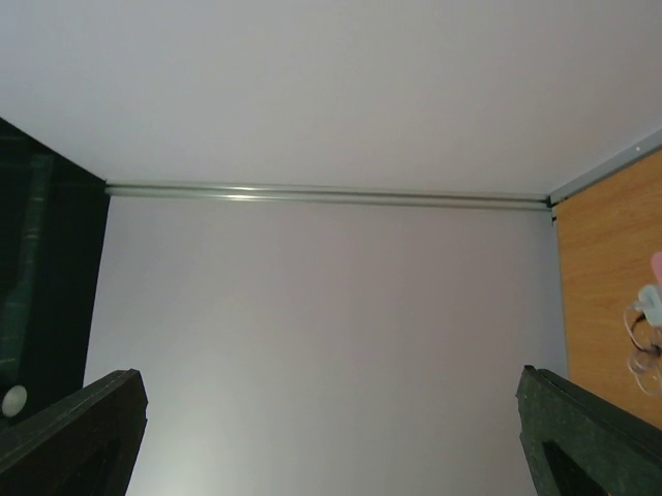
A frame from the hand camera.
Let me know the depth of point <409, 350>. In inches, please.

I'd say 32.3 in.

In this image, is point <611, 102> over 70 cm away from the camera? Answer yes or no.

no

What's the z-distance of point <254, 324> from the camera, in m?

Close to 0.823 m.

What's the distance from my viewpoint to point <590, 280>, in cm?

Its depth is about 69.1 cm.

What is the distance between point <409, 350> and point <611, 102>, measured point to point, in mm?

My estimate is 539 mm.

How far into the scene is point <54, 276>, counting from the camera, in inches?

That's 53.9 in.

